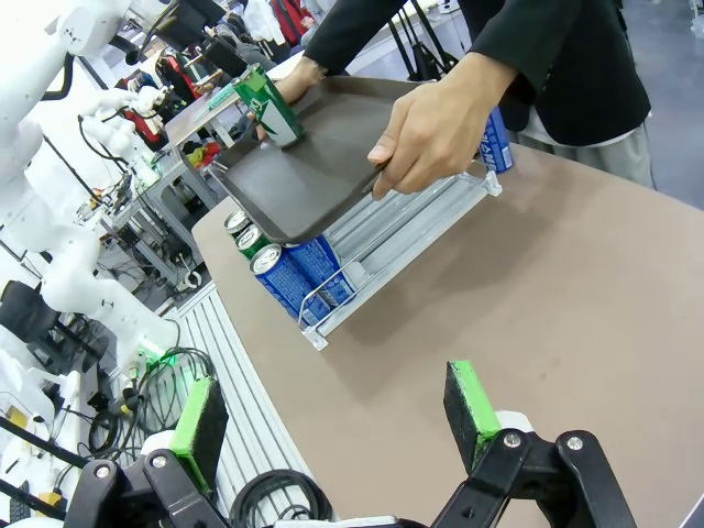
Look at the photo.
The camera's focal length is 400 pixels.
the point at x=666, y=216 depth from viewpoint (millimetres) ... 420
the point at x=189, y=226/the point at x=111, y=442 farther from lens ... point at x=189, y=226
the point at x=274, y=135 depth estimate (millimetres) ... 578
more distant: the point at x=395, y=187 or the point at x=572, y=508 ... point at x=395, y=187
